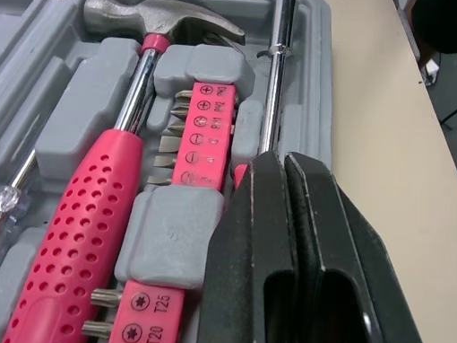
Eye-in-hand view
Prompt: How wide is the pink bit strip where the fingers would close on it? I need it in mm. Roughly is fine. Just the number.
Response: 16

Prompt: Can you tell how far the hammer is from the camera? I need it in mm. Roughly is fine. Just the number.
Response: 156

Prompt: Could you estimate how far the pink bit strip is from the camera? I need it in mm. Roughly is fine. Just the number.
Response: 115

